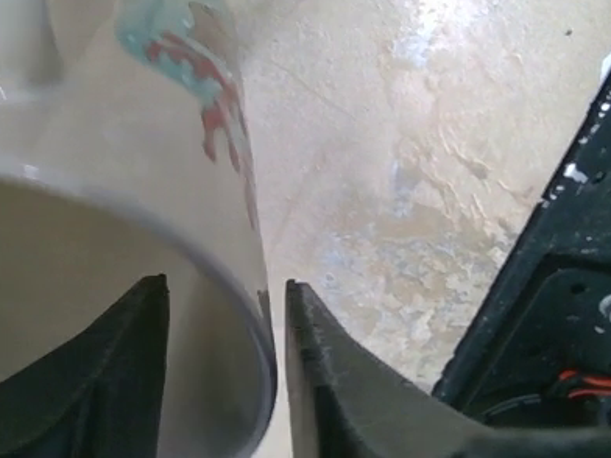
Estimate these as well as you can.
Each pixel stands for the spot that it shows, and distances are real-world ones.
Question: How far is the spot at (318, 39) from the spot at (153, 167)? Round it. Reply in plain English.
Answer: The estimated distance from the spot at (153, 167) to the spot at (318, 39) is 13 centimeters.

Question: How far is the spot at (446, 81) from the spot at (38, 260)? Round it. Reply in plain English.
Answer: The estimated distance from the spot at (38, 260) to the spot at (446, 81) is 15 centimeters.

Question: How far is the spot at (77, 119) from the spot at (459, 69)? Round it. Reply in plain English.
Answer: The estimated distance from the spot at (459, 69) to the spot at (77, 119) is 16 centimeters.

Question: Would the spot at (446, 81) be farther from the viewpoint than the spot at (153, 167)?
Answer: Yes

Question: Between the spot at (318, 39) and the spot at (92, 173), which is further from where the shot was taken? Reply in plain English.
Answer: Between the spot at (92, 173) and the spot at (318, 39), the greater distance from the camera belongs to the spot at (318, 39).

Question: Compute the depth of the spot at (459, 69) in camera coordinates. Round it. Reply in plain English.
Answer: The camera sees the spot at (459, 69) at a depth of 23 centimeters.

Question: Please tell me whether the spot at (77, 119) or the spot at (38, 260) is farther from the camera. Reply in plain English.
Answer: Of the spot at (77, 119) and the spot at (38, 260), the one sitting further away is the spot at (38, 260).

